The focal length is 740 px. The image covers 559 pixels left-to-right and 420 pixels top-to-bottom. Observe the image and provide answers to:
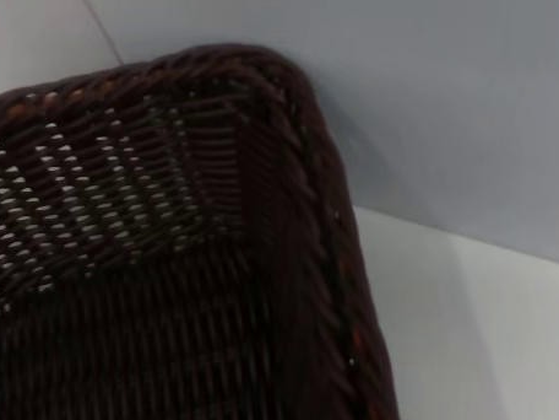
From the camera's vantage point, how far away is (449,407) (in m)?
0.35

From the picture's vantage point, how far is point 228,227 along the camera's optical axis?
392 mm

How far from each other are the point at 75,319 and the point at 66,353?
0.02 metres

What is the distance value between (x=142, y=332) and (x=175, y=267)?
39 millimetres

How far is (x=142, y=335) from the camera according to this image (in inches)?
15.01

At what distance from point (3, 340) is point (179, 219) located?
11.6cm

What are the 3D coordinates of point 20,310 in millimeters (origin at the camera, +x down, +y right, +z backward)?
(54, -141, -403)

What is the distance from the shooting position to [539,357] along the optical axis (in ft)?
1.17

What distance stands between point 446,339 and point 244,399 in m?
0.10

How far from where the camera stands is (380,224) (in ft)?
1.32

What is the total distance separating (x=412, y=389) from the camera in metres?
0.36

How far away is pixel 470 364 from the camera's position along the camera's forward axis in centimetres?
36.0

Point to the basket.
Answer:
[326, 198]

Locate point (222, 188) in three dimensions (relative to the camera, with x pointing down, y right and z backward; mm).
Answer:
(-11, -28, -366)

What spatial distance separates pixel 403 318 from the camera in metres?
0.38
